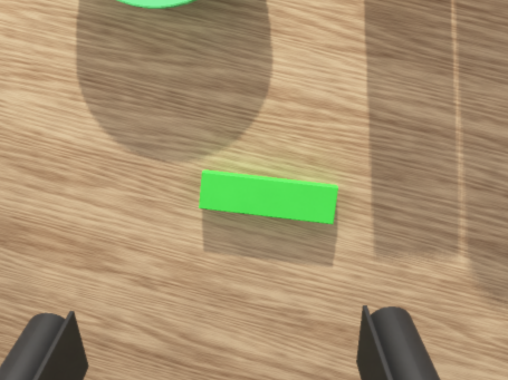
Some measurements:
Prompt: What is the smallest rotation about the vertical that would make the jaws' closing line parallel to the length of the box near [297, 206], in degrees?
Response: 8°

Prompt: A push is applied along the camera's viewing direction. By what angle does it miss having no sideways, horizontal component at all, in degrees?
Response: 9°

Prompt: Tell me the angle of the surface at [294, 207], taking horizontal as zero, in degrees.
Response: 0°

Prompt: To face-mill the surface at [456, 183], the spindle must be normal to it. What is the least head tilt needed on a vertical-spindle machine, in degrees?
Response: 0°

